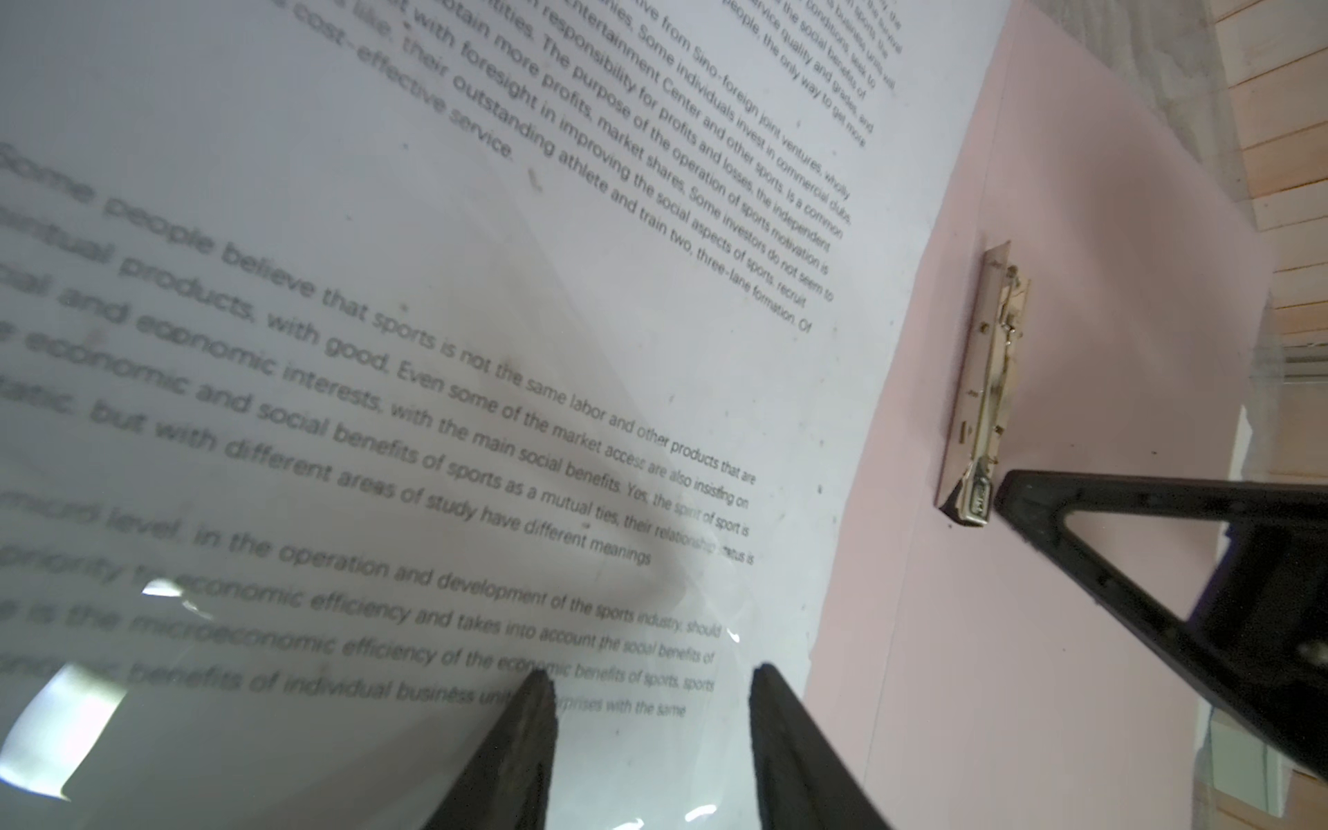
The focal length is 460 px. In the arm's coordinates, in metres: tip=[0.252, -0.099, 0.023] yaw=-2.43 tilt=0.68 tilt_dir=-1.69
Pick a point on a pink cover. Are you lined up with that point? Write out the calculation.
Pink cover: pixel (998, 710)
Going straight down, the gripper lands at: (616, 667)
Error right in the picture ≈ 0.170 m
Error up in the picture ≈ -0.060 m
Picture right, in the arm's axes = (cos(yaw), sin(yaw)) = (cos(-2.43), sin(-2.43)) = (-0.757, -0.653)
Picture up, in the arm's axes = (-sin(yaw), cos(yaw)) = (0.653, -0.757)
Move = error right * picture right + error up * picture up = 0.170 * (-0.757, -0.653) + (-0.060) * (0.653, -0.757) = (-0.168, -0.066) m
New position = tip + move = (0.252, -0.099) + (-0.168, -0.066) = (0.084, -0.165) m
Length of the move = sqrt((-0.168)^2 + (-0.066)^2) = 0.180 m
Lined up (within 0.02 m)? 0.180 >= 0.02, so no
